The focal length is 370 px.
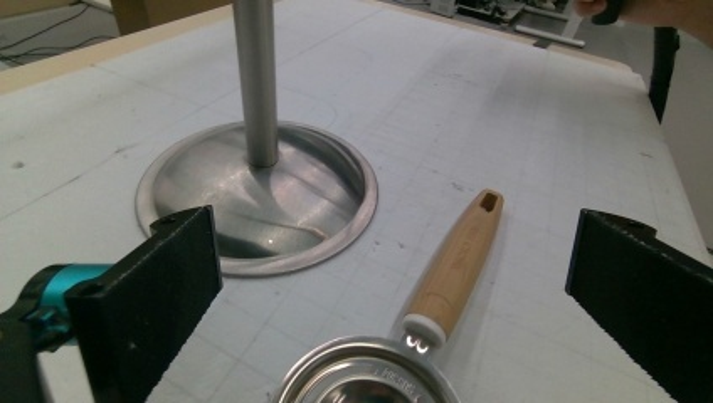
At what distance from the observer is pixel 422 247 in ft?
0.698

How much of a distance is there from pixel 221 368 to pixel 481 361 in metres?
0.114

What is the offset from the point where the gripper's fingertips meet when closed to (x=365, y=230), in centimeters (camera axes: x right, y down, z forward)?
(-0.4, 1.0, 10.4)

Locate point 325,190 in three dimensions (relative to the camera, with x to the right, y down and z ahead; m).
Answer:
(-0.020, -0.007, 0.235)

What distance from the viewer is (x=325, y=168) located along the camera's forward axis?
25.1cm

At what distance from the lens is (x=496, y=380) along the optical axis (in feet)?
0.524

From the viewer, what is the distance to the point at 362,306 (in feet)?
0.589

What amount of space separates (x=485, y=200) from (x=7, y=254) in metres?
0.262

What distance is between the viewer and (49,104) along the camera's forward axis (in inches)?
10.83

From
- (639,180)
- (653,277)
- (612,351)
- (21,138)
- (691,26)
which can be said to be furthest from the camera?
(691,26)

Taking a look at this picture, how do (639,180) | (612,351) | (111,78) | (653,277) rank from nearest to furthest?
(653,277), (612,351), (639,180), (111,78)

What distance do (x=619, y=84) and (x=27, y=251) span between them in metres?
0.586

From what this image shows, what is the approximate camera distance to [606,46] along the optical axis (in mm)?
2789

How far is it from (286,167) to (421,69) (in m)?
0.238

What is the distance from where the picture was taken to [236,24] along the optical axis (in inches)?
6.66

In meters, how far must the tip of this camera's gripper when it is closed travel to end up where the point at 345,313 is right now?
0.079

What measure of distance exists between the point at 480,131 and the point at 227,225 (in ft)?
0.747

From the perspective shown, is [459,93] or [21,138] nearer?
[21,138]

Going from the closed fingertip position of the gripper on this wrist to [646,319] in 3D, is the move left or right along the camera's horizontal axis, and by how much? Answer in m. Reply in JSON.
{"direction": "right", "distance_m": 0.047}

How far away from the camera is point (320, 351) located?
0.151 meters

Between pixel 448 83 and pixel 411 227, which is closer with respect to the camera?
pixel 411 227

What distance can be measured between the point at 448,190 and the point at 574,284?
16.6 cm

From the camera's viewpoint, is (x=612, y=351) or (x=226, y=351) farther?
(x=612, y=351)

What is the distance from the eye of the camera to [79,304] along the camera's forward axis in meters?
0.055

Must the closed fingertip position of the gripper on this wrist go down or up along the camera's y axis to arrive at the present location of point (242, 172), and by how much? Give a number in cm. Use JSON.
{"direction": "up", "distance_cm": 2.6}

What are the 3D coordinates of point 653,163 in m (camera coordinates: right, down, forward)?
(0.259, -0.033, 0.316)

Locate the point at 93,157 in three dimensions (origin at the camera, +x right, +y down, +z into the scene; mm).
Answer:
(-173, -29, 237)
